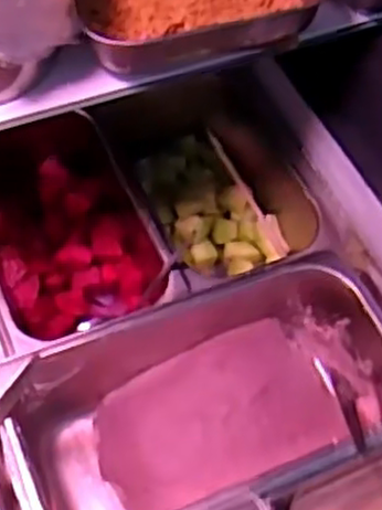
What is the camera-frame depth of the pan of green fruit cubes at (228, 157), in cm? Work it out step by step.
Edge pixels: (151, 88), (233, 276)
True span across the view ≈ 20.7 cm
Span in the image = √((233 − 151)² + (276 − 88)²) = 205 px
Focal length ≈ 800 px
Distance = focal length × true span ÷ span in the image = 800 × 20.7 ÷ 205 = 80.8 cm
